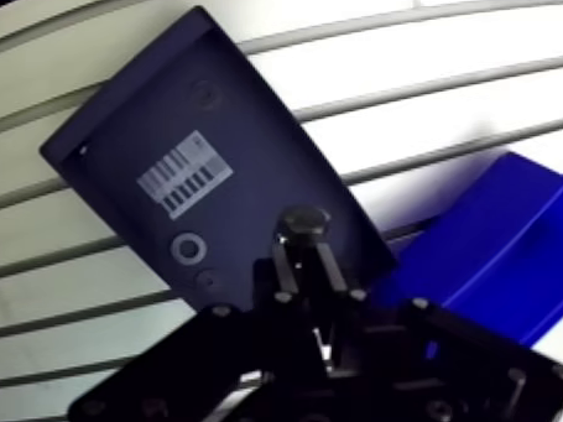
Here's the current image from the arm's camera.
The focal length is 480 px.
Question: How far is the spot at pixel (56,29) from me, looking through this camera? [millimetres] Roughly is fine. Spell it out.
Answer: two hundred sixty-one millimetres

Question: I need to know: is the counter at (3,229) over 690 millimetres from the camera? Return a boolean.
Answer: false

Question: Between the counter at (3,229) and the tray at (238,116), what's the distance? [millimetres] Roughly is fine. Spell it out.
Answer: one hundred seventy-nine millimetres

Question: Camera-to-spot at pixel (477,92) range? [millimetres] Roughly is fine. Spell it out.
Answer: three hundred fourteen millimetres

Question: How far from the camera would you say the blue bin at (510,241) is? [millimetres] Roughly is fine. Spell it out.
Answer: two hundred seventy-one millimetres

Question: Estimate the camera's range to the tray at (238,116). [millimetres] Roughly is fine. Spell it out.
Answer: two hundred eighty-six millimetres

